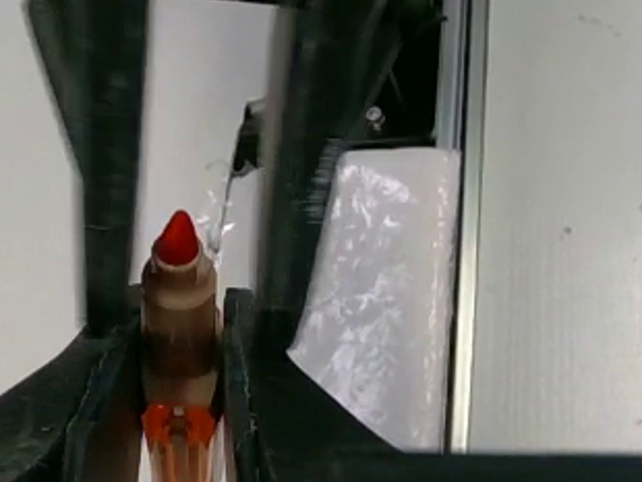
Please compute the straight-line distance between the surface at column 288, row 423 and the surface at column 249, row 214.
Roughly 43.4 cm.
Let me know the depth of the surface at column 249, row 214.
Roughly 51.6 cm.
What distance separates the surface at column 597, row 371 from the camera?
Roughly 41.3 cm.
From this vantage point, how far off is the surface at column 71, row 170?
Roughly 58.1 cm.
the surface at column 65, row 197 further from lens than the surface at column 288, row 423
Yes.
